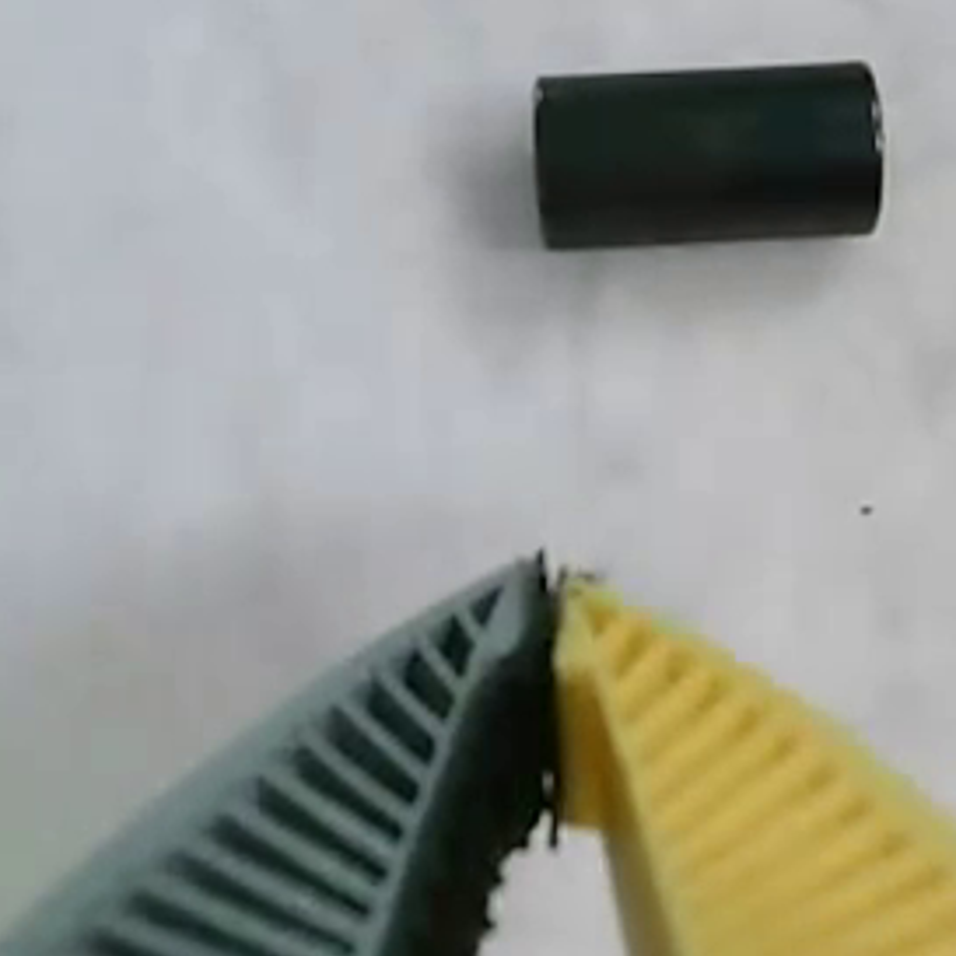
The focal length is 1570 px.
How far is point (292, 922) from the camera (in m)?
0.087
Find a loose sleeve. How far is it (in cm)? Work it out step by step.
Location: (712, 155)
Opposite edges: (533, 165), (879, 147)
Apparent size = sqrt((879 - 533)**2 + (165 - 147)**2) = 346 px
True size ~ 3.4 cm
Depth = focal length * true size / apparent size = 1570 * 3.4 / 346 = 15.4 cm
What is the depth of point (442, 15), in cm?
17.2
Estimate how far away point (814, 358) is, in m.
0.160
